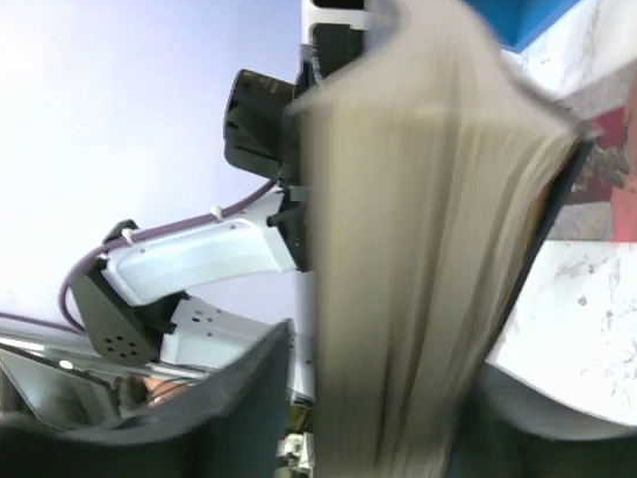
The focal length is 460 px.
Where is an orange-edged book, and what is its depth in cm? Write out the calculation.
Pixel: (636, 106)
Edge pixels: (606, 240), (632, 61)
Span in pixels = √((632 - 606)² + (240 - 61)²) = 181 px
Real span ≈ 12.7 cm
Depth = focal length · real span / span in pixels = 460 · 12.7 / 181 = 32.3 cm
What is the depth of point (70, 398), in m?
0.814
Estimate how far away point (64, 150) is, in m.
0.732
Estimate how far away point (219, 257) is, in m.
0.398
